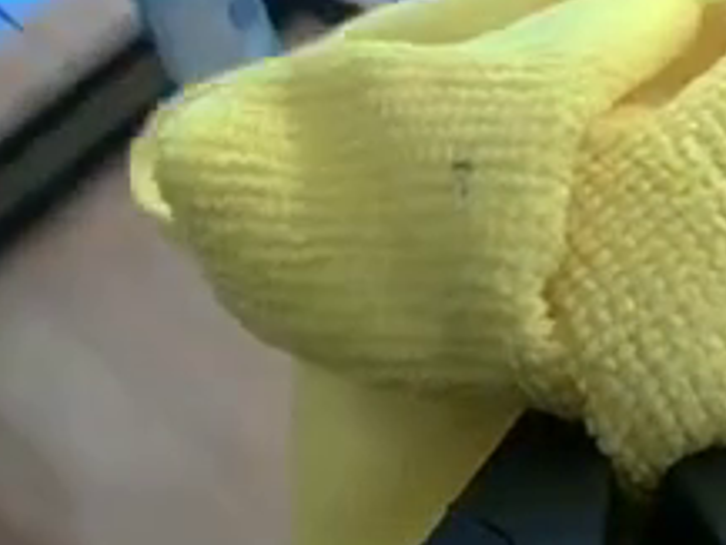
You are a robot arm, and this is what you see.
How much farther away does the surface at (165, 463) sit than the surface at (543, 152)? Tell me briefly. 47.7 centimeters behind.
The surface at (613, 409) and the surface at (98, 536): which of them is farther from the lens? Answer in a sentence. It's the surface at (98, 536).
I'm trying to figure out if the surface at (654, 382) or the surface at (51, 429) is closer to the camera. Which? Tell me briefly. the surface at (654, 382)
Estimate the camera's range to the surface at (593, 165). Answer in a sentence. I'd say 9.2 centimeters.
